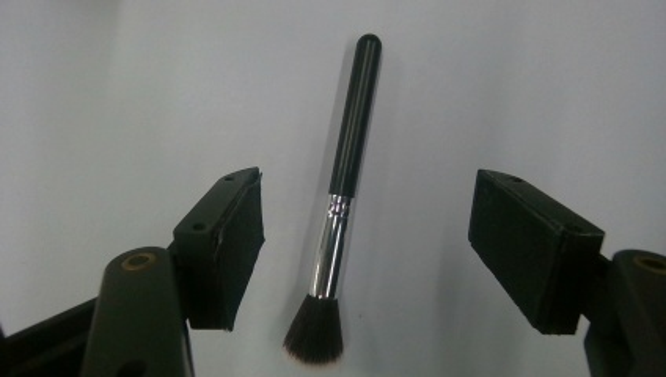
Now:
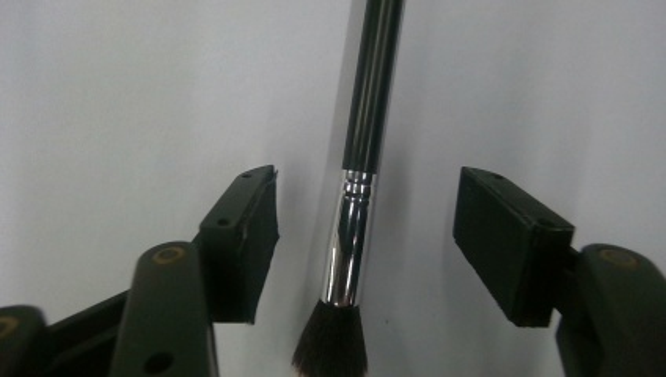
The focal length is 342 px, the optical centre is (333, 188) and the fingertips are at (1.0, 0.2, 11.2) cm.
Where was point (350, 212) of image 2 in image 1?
[333, 227]
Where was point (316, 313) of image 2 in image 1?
[304, 304]
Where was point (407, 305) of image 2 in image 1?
[377, 303]
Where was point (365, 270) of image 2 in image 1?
[344, 272]
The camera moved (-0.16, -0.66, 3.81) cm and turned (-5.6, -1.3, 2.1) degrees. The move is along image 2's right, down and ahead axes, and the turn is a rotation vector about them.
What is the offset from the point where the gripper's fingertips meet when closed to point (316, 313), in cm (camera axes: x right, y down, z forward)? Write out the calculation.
Match in image 1: (304, 304)
Lens distortion: small
Corrected for the turn = (304, 304) rotated by (5.6, 1.3, -2.1) degrees = (316, 268)
Shift in y = 268 - 313 = -45 px
Pixels from centre = 268 - 188 = 80 px
Depth = (focal length * move down - pixels from centre * move ahead) / shift = (342 * (-0.66) - 80 * 3.81) / (-45) = (-225.72 - 304.8) / (-45) = -530.52 / (-45) = 11.8 cm
Right of the camera = (x - centre x) * depth / focal length = (316 - 333) * 11.8 / 342 = -0.6 cm
Down from the camera = (y - centre y) * depth / focal length = (313 - 188) * 11.8 / 342 = 4.3 cm
From the fingertips = (right, down, depth) - fingertips = (-0.6, 4.3, 11.8) - (1.0, 0.2, 11.2) = (-1.6, 4.1, 0.6) cm
If I closed now, would that point be between the fingertips? no
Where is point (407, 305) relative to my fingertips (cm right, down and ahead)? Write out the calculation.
Match in image 1: (377, 303)
Lens distortion: small
Corrected for the turn = (377, 303) rotated by (5.6, 1.3, -2.1) degrees = (387, 265)
Shift in y = 265 - 305 = -40 px
Pixels from centre = 265 - 188 = 77 px
Depth = (focal length * move down - pixels from centre * move ahead) / shift = (342 * (-0.66) - 77 * 3.81) / (-40) = (-225.72 - 293.37) / (-40) = -519.09 / (-40) = 13.0 cm
Right of the camera = (x - centre x) * depth / focal length = (407 - 333) * 13.0 / 342 = 2.8 cm
Down from the camera = (y - centre y) * depth / focal length = (305 - 188) * 13.0 / 342 = 4.4 cm
From the fingertips = (right, down, depth) - fingertips = (2.8, 4.4, 13.0) - (1.0, 0.2, 11.2) = (1.8, 4.2, 1.8) cm
If I closed now, would that point be between the fingertips? no
